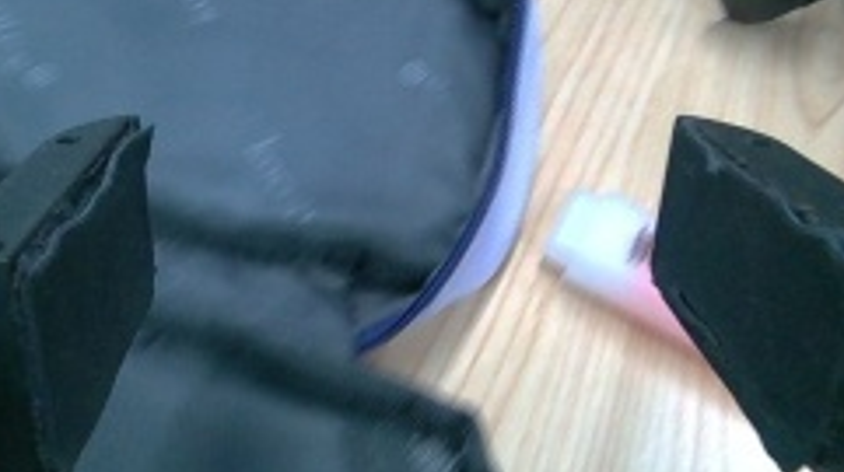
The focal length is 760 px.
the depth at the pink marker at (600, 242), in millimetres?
181 mm.
